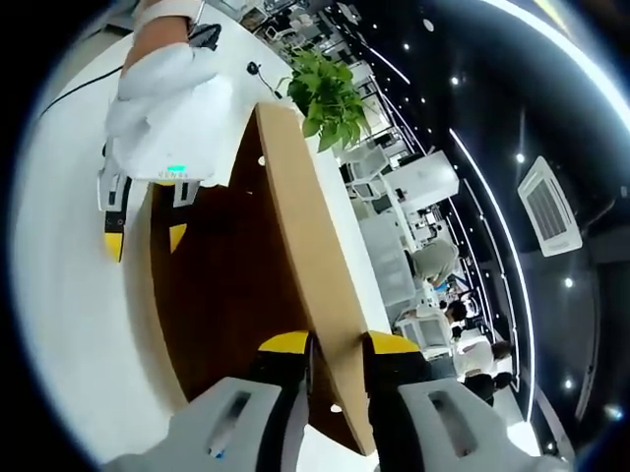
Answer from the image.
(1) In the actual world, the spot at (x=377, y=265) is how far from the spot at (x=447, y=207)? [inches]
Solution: Straight line: 192in.
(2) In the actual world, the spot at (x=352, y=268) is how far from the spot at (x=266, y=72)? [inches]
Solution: Straight line: 42in.
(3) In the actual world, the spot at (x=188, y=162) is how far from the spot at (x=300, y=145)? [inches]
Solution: Straight line: 12in.
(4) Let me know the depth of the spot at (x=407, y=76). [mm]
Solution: I'd say 3838mm.
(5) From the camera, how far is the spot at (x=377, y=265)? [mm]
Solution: It's 995mm away.
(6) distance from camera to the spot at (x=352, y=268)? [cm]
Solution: Roughly 76cm from the viewpoint.
